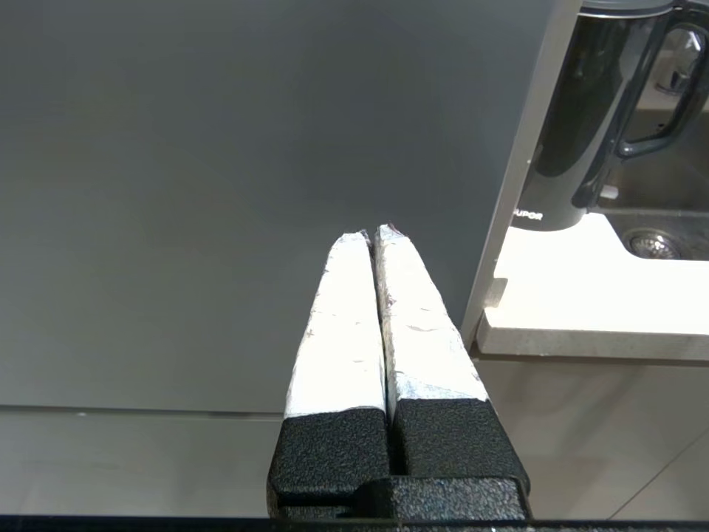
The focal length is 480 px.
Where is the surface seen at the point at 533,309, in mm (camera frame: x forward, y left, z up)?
(464, -169, -41)

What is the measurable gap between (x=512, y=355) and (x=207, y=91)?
0.396 meters

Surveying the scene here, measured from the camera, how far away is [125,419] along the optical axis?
41.5 cm

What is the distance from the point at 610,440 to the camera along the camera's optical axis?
617mm

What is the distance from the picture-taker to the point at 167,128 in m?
0.226

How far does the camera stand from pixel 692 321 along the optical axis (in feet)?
1.514

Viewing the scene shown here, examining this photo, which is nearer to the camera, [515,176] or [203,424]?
[515,176]

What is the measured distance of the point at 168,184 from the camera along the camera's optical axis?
0.247 m

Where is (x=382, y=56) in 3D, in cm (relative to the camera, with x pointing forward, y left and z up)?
(20.6, -1.2, 8.9)

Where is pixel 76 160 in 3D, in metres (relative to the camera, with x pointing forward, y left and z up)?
(0.235, 0.141, 0.053)

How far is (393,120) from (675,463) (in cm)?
68.0

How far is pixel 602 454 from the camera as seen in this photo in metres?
0.639

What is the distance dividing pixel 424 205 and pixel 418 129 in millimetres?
45

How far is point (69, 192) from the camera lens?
0.248 m

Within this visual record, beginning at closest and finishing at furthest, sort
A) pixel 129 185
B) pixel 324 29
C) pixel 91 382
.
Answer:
pixel 324 29 < pixel 129 185 < pixel 91 382

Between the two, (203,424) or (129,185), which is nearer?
(129,185)

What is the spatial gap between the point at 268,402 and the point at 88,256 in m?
0.191

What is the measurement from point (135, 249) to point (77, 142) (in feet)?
0.230

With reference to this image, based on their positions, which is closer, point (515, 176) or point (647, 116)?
point (515, 176)

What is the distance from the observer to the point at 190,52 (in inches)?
7.95

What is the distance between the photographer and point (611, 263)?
0.513 m

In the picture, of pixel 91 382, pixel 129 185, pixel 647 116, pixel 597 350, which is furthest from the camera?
pixel 647 116

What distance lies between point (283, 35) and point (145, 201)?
0.117 metres
